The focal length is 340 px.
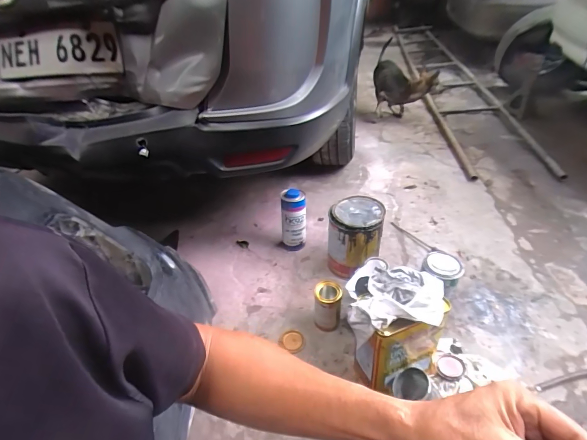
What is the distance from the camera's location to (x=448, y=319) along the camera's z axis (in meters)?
0.918

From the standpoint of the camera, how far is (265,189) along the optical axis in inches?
58.22

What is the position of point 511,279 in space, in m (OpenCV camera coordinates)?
(0.662, 0.180, 1.021)

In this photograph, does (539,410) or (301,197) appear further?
(301,197)

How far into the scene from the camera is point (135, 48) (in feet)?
3.005

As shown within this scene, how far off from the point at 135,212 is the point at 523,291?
1.241m

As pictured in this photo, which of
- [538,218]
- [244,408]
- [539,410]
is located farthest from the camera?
[538,218]

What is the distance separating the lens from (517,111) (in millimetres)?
1992

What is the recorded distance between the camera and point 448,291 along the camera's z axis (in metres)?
0.888

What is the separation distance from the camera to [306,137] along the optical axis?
2.871 ft

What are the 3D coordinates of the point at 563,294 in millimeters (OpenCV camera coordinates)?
(774, 214, 963)

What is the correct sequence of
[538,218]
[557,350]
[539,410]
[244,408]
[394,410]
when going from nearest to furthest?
[539,410] < [394,410] < [244,408] < [557,350] < [538,218]

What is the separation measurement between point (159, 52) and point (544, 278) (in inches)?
51.62

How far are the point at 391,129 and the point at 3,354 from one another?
1.899 meters

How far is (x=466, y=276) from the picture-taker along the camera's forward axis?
3.359 ft

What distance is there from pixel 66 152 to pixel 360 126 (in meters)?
1.469

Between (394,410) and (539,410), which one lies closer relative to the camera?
(539,410)

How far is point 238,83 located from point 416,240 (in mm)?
797

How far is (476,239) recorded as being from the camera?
117.0cm

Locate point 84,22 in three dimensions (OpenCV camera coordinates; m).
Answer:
(-0.563, -0.533, 0.904)

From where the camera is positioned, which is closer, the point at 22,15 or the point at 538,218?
the point at 22,15

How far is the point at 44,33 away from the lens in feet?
2.989

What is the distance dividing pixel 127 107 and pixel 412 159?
1.229 m
